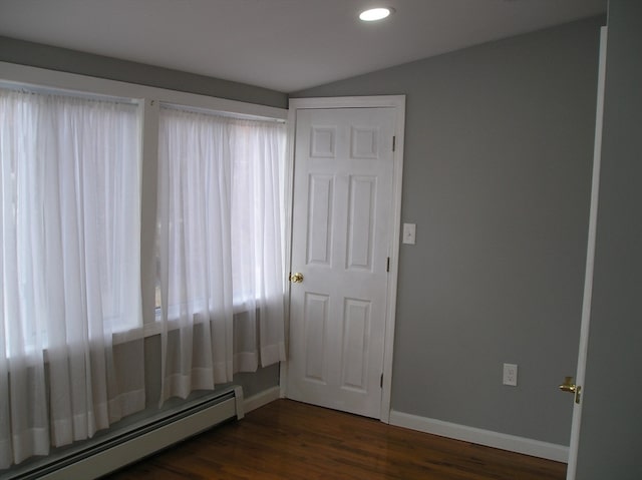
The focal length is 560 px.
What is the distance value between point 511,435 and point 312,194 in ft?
6.43

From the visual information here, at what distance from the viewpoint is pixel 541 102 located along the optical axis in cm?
321

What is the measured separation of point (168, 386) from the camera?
316cm

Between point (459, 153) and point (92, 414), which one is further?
point (459, 153)

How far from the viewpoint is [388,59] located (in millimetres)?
3396

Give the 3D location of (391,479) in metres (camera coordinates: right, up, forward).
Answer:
(0.38, -1.28, 3.01)

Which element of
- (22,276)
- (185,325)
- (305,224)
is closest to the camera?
(22,276)

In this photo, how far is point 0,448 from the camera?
7.73ft

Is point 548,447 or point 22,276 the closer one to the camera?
point 22,276

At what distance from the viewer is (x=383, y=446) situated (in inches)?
133

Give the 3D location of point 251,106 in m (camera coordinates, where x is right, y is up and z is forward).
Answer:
(-0.44, 0.84, 3.56)

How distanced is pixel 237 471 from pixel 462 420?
142cm

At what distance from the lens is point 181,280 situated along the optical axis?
3.16 metres

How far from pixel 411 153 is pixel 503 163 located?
56 cm

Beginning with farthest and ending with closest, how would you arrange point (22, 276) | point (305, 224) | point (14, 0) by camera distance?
point (305, 224) → point (22, 276) → point (14, 0)

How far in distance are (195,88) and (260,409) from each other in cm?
215

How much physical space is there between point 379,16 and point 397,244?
4.91ft

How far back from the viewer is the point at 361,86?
12.0ft

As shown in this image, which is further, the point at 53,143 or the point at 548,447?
the point at 548,447

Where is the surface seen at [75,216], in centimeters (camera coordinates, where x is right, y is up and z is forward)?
(-113, 11, 260)

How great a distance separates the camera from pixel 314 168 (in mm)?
3816

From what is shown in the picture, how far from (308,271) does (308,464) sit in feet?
4.22

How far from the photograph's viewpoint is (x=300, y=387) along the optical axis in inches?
158
